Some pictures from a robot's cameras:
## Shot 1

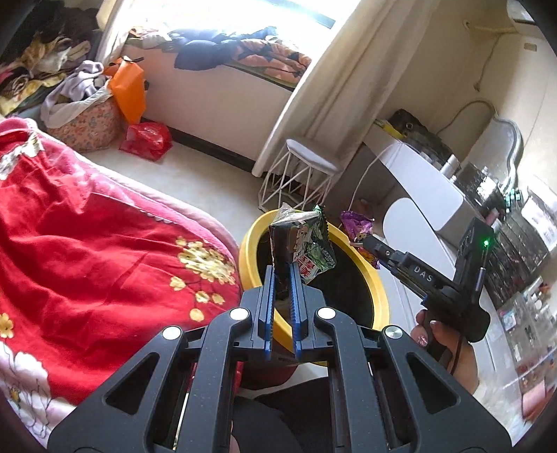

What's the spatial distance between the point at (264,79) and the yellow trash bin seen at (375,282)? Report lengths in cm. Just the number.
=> 122.6
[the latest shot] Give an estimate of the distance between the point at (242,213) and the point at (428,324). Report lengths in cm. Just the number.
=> 105.2
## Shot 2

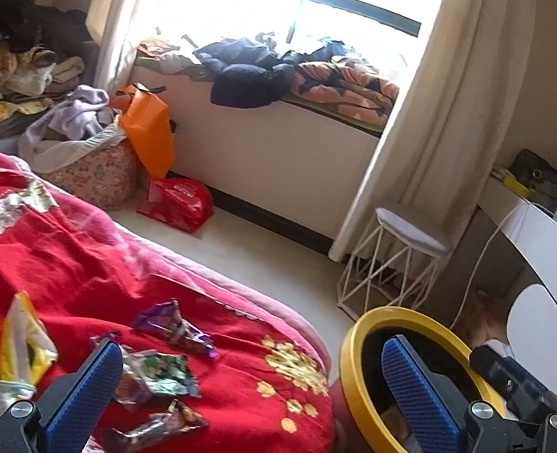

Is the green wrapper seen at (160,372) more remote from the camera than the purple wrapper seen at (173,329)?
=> No
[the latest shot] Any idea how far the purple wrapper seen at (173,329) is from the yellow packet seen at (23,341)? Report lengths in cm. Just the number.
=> 13.8
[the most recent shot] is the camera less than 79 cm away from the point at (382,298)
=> No
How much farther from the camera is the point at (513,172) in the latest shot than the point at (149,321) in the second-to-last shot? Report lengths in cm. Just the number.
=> 93.3
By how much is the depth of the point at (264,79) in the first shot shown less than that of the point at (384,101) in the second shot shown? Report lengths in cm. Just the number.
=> 18.7
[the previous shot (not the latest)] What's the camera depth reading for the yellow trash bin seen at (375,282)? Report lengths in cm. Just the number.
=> 35.4
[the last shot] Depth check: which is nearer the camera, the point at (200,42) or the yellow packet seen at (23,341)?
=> yellow packet seen at (23,341)
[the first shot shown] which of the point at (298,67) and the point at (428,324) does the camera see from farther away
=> point at (298,67)
